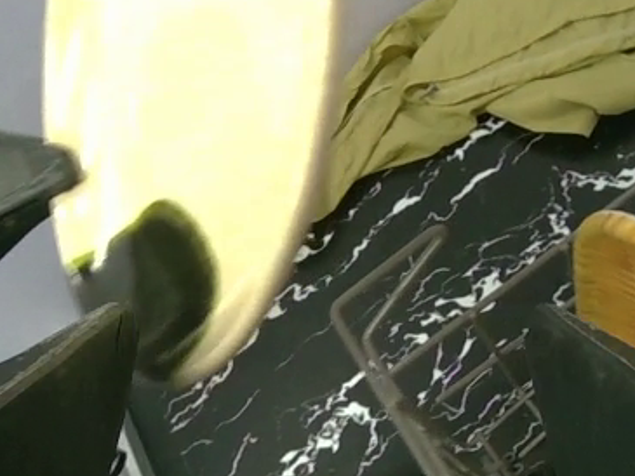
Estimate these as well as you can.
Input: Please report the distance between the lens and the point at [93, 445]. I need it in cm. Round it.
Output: ~12 cm.
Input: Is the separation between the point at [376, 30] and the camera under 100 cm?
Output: Yes.
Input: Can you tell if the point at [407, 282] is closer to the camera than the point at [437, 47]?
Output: Yes.
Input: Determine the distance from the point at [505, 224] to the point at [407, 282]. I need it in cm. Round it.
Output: ~10 cm.
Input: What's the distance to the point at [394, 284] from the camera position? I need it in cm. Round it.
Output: ~59 cm.
